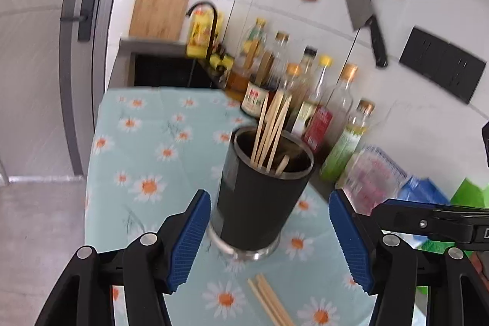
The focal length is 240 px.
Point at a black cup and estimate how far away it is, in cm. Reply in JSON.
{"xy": [254, 205], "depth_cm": 25.7}
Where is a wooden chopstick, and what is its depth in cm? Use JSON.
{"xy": [273, 317], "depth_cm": 23.4}
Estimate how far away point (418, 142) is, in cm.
40.2
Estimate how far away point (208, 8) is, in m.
0.967
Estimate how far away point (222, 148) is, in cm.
51.3
